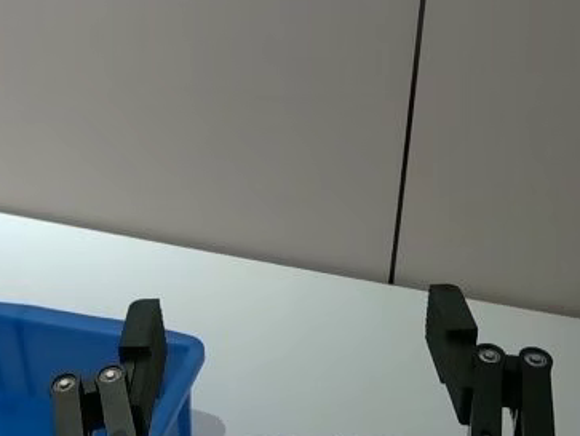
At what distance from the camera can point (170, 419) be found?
337 millimetres

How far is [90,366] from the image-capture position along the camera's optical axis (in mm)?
413

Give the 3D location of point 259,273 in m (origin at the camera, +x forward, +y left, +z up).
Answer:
(0.583, 0.028, -0.050)

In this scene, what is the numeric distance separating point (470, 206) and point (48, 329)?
0.339 metres

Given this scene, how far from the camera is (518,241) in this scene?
1.757 feet

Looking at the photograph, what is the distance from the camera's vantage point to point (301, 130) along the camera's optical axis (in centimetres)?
53.6

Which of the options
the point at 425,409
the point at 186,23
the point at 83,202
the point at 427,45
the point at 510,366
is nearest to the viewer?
the point at 510,366

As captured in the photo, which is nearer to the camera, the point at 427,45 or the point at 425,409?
the point at 425,409

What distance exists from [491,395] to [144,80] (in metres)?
0.473

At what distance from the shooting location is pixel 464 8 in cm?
45.9

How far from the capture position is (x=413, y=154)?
52.2 cm

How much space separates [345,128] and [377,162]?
0.040m

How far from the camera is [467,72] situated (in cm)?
48.0

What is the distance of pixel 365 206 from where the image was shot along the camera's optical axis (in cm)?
55.6

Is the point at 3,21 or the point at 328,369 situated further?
the point at 3,21

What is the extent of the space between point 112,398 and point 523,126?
1.392ft

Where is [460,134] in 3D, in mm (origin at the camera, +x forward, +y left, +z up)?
(505, -137, 67)

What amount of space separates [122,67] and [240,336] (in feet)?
0.841

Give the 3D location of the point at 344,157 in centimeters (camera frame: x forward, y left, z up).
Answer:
(53.9, -4.6, 5.3)

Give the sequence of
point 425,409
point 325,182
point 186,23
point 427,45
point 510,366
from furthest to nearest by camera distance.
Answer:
point 325,182, point 186,23, point 427,45, point 425,409, point 510,366

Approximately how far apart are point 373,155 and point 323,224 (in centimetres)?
8.3

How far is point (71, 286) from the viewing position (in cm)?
55.6

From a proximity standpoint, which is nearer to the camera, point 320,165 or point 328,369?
point 328,369
